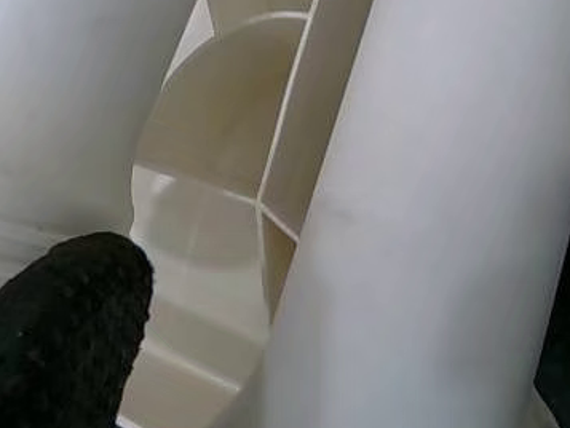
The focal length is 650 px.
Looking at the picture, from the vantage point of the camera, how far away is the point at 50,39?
3.72 inches

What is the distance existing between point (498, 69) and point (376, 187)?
0.071 feet

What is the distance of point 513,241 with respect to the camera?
0.080 m

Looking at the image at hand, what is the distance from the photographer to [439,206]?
0.263 ft

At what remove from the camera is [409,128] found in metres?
0.082

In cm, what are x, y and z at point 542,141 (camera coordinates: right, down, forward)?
(3.3, -0.9, 8.2)

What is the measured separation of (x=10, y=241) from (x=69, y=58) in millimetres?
28

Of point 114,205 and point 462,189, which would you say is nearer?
point 462,189

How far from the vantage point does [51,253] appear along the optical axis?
0.088 m

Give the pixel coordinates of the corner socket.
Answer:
(205, 163)

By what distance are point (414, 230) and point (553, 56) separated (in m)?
0.029

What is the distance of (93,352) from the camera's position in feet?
0.256

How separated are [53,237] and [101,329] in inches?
0.80

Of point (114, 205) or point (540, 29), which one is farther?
point (114, 205)

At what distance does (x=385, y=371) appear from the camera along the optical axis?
7.9cm

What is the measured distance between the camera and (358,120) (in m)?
0.086

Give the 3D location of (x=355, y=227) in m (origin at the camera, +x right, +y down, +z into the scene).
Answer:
(0.009, 0.002, 0.083)
